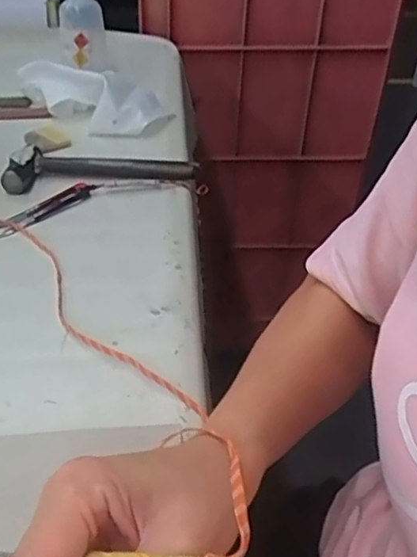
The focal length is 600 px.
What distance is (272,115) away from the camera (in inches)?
48.38

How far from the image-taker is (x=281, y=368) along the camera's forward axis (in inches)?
13.07

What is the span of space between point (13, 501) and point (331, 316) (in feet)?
0.709

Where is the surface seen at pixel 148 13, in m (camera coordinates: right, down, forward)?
(-0.106, -0.456, 1.104)

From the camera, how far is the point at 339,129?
1.243m

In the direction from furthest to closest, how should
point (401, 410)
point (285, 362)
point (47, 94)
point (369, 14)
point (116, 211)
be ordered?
1. point (369, 14)
2. point (47, 94)
3. point (116, 211)
4. point (285, 362)
5. point (401, 410)

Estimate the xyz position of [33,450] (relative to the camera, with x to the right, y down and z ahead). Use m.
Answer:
(-0.103, 0.101, 0.340)

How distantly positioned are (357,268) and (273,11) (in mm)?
918

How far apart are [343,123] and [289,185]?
0.685 feet

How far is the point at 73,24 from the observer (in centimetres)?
89.5

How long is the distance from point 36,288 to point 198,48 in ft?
2.604

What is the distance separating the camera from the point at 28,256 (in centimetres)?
52.6

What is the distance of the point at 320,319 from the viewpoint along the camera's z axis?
37.3cm

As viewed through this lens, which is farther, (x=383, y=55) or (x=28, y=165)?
(x=383, y=55)

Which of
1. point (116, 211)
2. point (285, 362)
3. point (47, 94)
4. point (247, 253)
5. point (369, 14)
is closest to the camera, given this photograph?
point (285, 362)

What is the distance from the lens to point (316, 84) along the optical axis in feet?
3.976

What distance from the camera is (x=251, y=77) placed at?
1187 millimetres

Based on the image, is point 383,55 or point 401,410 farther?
point 383,55

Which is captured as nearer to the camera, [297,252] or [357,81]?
[357,81]

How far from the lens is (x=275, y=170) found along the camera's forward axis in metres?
1.365

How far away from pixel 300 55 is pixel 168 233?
761 mm

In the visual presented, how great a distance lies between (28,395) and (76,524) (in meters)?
0.188

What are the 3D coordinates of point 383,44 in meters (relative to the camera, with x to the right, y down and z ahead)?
(0.317, -0.421, 1.172)
